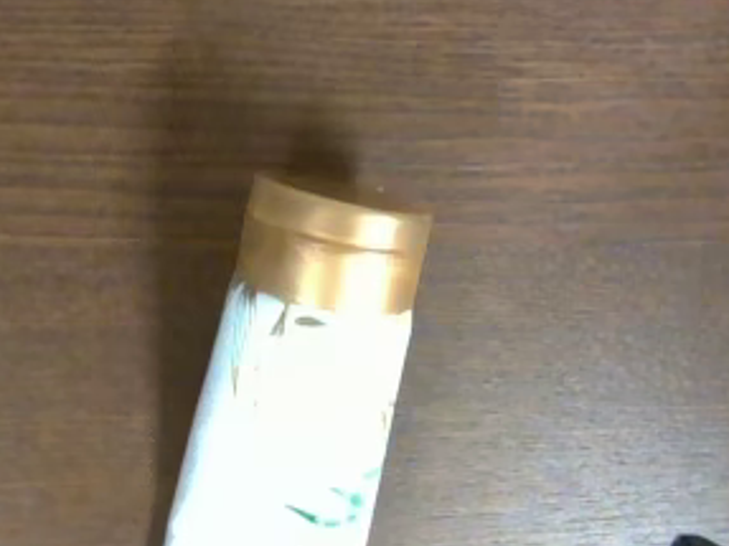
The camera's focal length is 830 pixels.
The image puts point (722, 471) at a depth of 11.2 inches.
The camera depth at point (273, 359) is 8.0 inches.
The estimated depth of point (306, 483) from the camera is 8.3 inches.
The camera is separated from point (420, 293) by 10.0 inches.
The depth offset of point (694, 511) relative to point (11, 181) is 2.4 inches.
